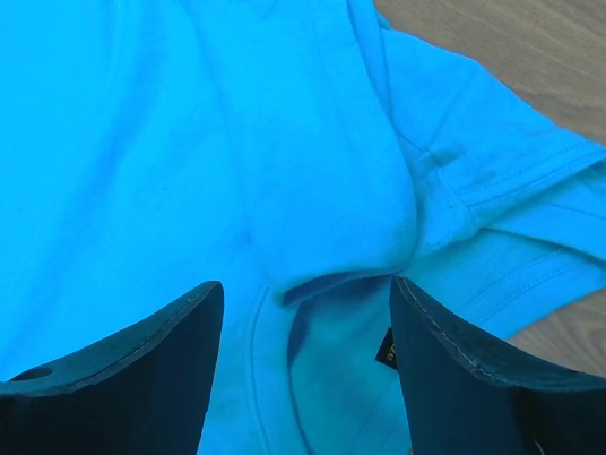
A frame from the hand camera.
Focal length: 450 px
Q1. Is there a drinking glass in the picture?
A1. No, there isn't one.

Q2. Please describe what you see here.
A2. A bright blue piece of fabric, which looks like a garment, lies loosely folded on a brownish surface, with two black gripper fingers reaching in from the bottom of the view.

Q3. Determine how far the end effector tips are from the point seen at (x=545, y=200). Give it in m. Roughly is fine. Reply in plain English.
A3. It measures 0.12 m.

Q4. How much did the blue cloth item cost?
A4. The photo doesn't show a price, so I can't tell what it cost.

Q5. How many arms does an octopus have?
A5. An octopus has eight arms.

